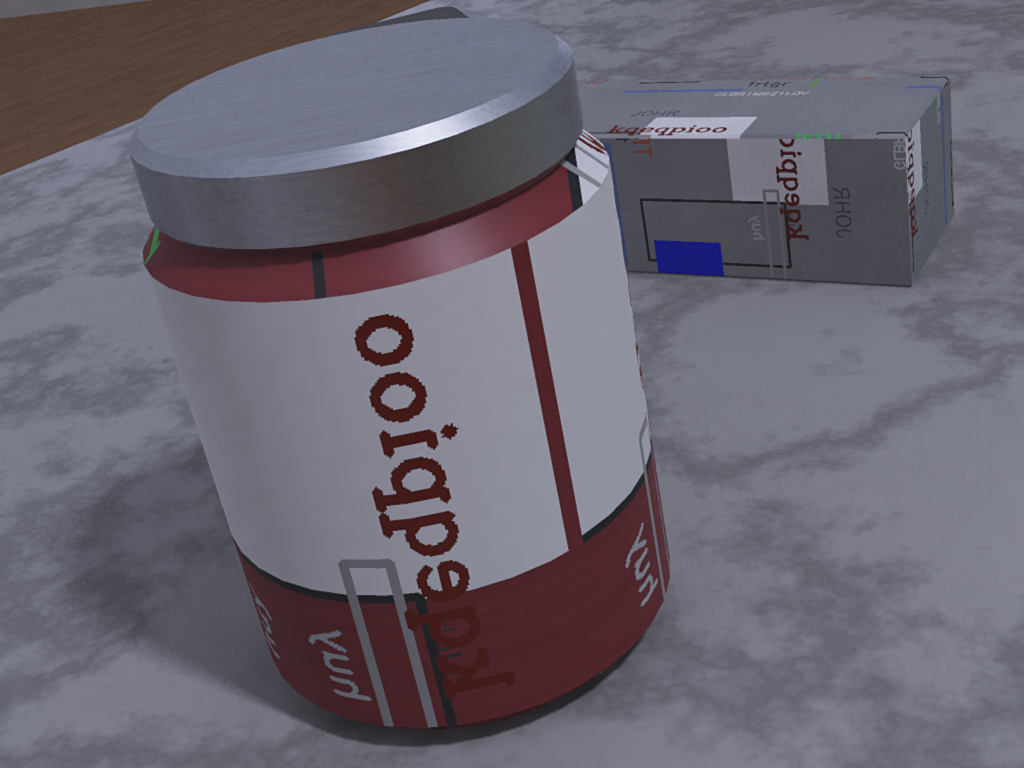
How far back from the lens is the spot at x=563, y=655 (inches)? 9.3 in.
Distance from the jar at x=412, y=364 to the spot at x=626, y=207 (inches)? 7.8 in.
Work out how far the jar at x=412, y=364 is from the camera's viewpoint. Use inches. 8.1 in.
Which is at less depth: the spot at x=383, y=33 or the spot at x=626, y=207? The spot at x=383, y=33.
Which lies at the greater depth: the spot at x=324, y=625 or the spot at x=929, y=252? The spot at x=929, y=252.
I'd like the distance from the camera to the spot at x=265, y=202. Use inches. 7.8 in.
